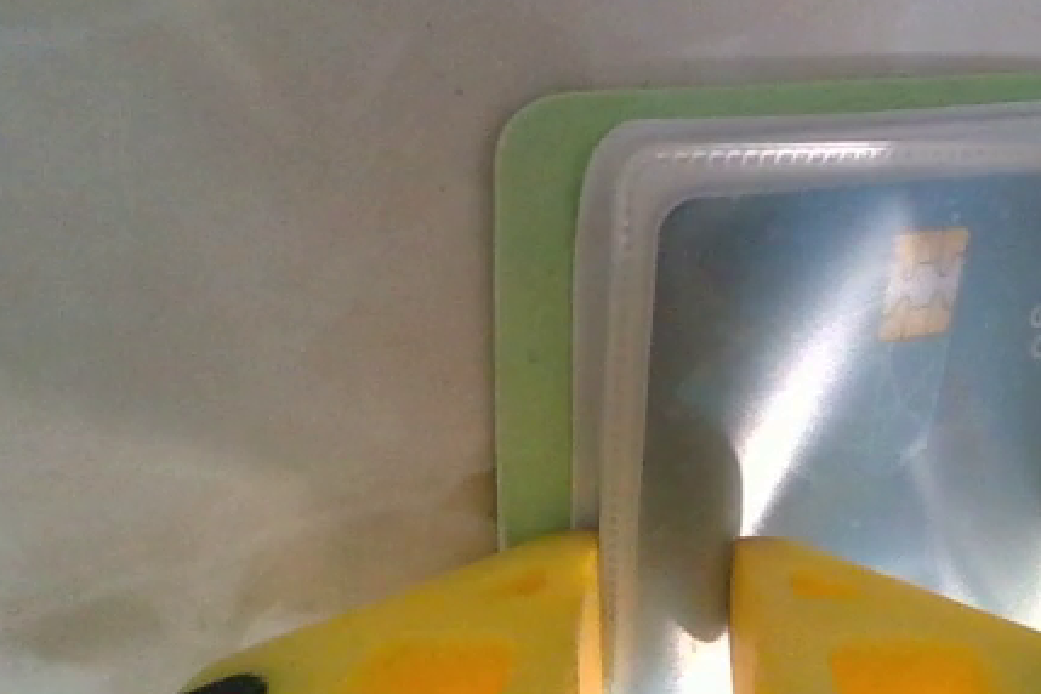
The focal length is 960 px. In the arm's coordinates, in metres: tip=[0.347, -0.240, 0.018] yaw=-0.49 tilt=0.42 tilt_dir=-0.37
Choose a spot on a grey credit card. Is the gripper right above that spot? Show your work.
Grey credit card: at (879, 357)
Spot straight below the gripper: (669, 582)
Offset right in the picture ~ 0.022 m
Offset up in the picture ~ 0.021 m
Picture right, in the arm's axes = (cos(yaw), sin(yaw)) = (cos(-0.49), sin(-0.49)) = (0.882, -0.471)
Picture up, in the arm's axes = (-sin(yaw), cos(yaw)) = (0.471, 0.882)
Move = offset right * picture right + offset up * picture up = 0.022 * (0.882, -0.471) + 0.021 * (0.471, 0.882) = (0.029, 0.008) m
Goal = tip + move = (0.347, -0.240) + (0.029, 0.008) = (0.376, -0.232) m
Distance to move = sqrt(0.029**2 + 0.008**2) = 0.030 m
Lined up (within 0.02 m)? 0.030 >= 0.02, so no
